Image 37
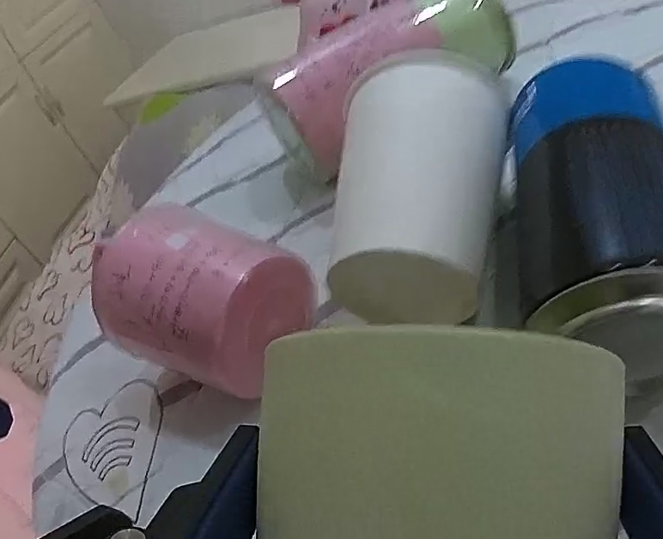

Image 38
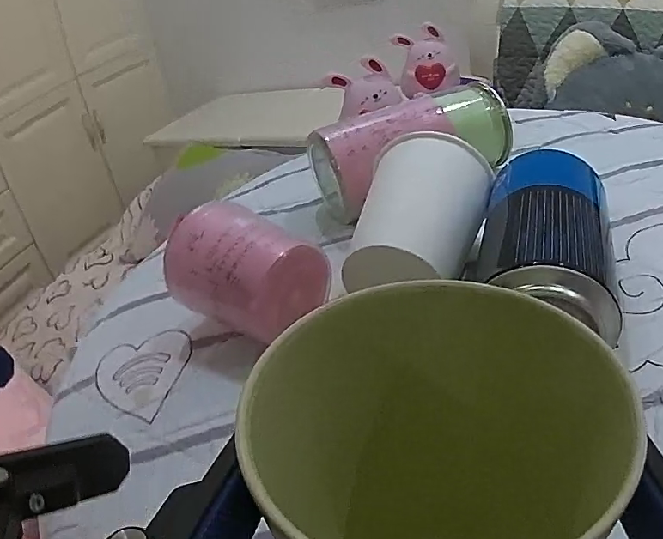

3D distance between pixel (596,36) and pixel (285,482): 98.2 cm
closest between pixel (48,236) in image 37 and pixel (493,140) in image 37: pixel (493,140) in image 37
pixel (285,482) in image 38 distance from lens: 10.9 cm
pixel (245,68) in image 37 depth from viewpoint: 113.3 cm
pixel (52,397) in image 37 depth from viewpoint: 25.1 cm
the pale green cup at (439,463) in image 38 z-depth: 13.5 cm
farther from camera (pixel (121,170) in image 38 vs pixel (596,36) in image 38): pixel (121,170) in image 38
